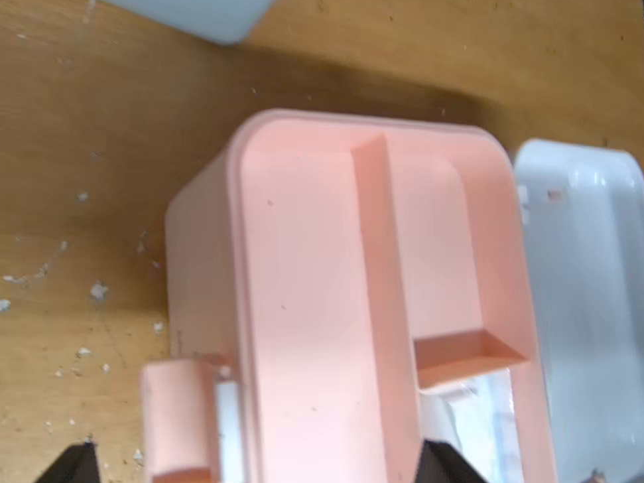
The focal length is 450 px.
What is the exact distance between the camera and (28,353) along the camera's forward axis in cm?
22.1

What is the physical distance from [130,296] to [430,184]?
0.179m

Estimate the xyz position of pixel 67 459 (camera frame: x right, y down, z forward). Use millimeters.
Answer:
(-46, 37, 76)

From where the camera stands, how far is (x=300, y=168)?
0.658 ft

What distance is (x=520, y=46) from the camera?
0.491 metres

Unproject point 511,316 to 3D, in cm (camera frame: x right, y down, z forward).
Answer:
(9.1, 3.4, 24.4)

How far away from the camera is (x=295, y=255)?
198 millimetres

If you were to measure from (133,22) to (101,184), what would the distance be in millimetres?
103

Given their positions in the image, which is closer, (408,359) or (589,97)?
(408,359)

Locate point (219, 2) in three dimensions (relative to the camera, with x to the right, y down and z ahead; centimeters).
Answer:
(-6.1, -13.2, 25.0)

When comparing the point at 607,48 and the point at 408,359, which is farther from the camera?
the point at 607,48

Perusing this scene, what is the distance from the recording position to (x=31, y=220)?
22.7 cm

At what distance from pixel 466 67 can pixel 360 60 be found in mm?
125

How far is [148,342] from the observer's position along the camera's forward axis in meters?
0.258

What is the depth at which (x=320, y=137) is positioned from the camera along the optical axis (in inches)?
7.44

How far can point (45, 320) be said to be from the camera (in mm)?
227

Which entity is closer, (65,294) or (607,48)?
(65,294)

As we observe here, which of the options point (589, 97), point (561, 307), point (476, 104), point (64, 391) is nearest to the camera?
point (64, 391)

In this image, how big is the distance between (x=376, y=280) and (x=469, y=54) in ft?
1.045

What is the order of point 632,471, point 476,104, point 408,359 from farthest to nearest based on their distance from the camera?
point 476,104
point 632,471
point 408,359

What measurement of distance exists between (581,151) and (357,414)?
22.4 cm

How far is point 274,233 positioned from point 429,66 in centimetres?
28.8

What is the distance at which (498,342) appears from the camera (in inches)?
9.78
